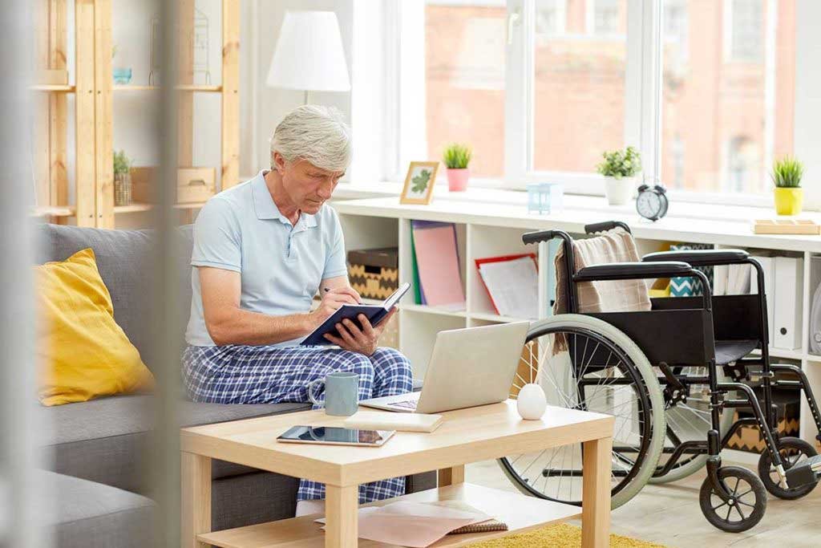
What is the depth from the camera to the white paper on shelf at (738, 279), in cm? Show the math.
Edges: (738, 264), (738, 294)
Actual size parallel to the image plane ≈ 8.6 cm
Apparent size = 294 − 264 = 30 px
Focal length ≈ 1980 px
Depth = focal length × actual size / apparent size = 1980 × 8.6 / 30 = 567.6 cm
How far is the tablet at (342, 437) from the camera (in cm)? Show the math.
Edges: (280, 434), (389, 439)
Actual size parallel to the image plane ≈ 19.4 cm
Apparent size = √((389 − 280)² + (439 − 434)²) = 109 px
Depth = focal length × actual size / apparent size = 1980 × 19.4 / 109 = 352.4 cm
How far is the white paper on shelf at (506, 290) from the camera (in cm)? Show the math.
Edges: (510, 255), (511, 318)
Actual size parallel to the image plane ≈ 21.2 cm
Apparent size = √((511 − 510)² + (318 − 255)²) = 63 px
Depth = focal length × actual size / apparent size = 1980 × 21.2 / 63 = 666.3 cm
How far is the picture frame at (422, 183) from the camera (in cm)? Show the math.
Edges: (424, 161), (413, 204)
Actual size parallel to the image plane ≈ 16.2 cm
Apparent size = √((424 − 413)² + (204 − 161)²) = 44 px
Depth = focal length × actual size / apparent size = 1980 × 16.2 / 44 = 729.0 cm
